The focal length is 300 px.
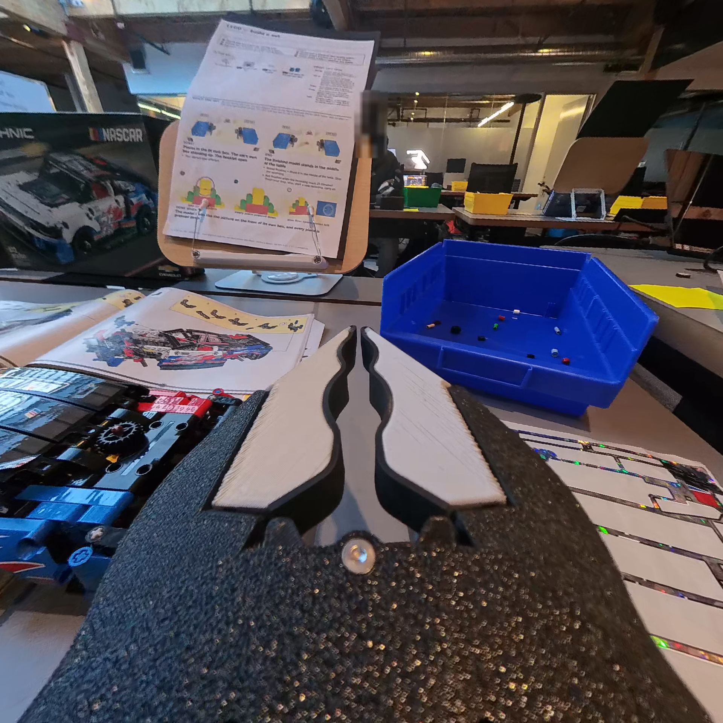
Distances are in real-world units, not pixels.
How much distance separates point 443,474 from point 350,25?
6986 mm

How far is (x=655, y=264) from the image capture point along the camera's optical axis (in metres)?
0.465

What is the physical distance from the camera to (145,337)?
34.0 cm

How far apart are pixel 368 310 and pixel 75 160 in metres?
0.566

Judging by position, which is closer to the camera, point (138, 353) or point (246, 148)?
point (138, 353)

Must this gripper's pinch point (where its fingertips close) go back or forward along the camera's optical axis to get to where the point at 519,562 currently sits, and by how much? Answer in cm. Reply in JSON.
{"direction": "back", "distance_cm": 9.8}

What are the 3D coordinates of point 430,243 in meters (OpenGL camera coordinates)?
(0.451, 0.770, -1.980)

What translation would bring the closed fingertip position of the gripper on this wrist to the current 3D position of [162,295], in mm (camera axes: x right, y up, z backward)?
(-269, 75, -258)

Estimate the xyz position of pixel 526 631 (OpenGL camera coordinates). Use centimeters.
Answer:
(2.4, -3.9, -4.3)

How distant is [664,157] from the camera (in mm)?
541

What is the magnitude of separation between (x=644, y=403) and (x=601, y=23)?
25.075ft

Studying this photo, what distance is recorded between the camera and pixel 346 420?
26.8cm

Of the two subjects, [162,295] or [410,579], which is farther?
[162,295]

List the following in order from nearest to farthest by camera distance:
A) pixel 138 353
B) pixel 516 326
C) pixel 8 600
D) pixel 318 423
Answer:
pixel 318 423
pixel 8 600
pixel 138 353
pixel 516 326

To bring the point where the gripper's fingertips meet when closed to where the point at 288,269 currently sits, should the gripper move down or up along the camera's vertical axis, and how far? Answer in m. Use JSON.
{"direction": "up", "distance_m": 0.133}

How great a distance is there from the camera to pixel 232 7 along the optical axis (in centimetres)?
466.1

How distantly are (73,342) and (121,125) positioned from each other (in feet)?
1.327

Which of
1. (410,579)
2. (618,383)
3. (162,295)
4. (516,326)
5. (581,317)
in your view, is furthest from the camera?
(516,326)

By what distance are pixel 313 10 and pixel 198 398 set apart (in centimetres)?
680.0

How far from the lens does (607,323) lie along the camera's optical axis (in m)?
0.288

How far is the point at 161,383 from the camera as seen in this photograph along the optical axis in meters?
0.296

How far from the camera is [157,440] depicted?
0.175m

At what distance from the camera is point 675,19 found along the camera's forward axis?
4332 mm

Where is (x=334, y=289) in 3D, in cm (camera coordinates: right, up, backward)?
(-5.2, 13.9, -58.6)

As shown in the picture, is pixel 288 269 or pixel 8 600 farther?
pixel 288 269

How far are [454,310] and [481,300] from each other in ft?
0.187

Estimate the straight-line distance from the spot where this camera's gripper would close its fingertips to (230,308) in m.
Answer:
0.358
